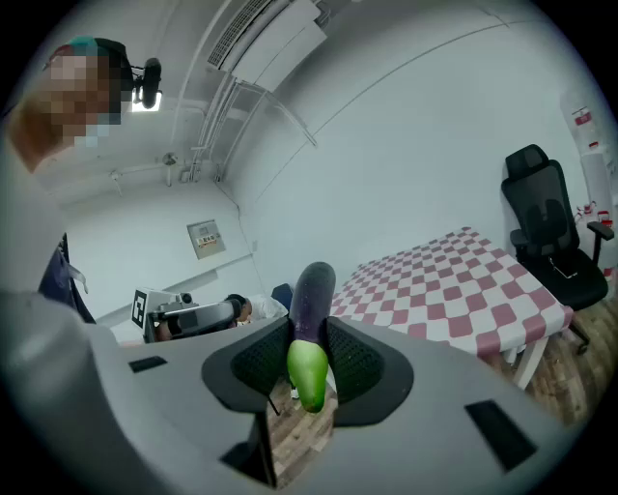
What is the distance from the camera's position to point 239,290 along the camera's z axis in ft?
5.477

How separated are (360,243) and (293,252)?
72.4 centimetres

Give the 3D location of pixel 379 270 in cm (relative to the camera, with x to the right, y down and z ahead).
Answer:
(51.0, 18.7, 100.8)

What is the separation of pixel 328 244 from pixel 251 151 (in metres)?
1.345

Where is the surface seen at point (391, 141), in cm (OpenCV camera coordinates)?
(54.1, -68.4, 77.2)

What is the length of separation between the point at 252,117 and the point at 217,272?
1.798 meters

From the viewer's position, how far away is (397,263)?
37.12 inches

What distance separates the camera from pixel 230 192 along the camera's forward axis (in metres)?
1.849

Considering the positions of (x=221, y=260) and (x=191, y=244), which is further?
(x=221, y=260)

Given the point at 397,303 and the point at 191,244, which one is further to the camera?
the point at 191,244

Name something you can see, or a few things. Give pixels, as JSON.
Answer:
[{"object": "eggplant", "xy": [312, 289]}]

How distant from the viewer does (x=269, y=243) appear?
5.549ft

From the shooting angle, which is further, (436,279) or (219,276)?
(219,276)

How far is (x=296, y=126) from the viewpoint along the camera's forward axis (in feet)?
3.399

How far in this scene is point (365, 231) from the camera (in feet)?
3.532

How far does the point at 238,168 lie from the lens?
1.611 m

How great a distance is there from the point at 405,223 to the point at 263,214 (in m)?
1.405

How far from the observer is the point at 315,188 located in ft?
3.900
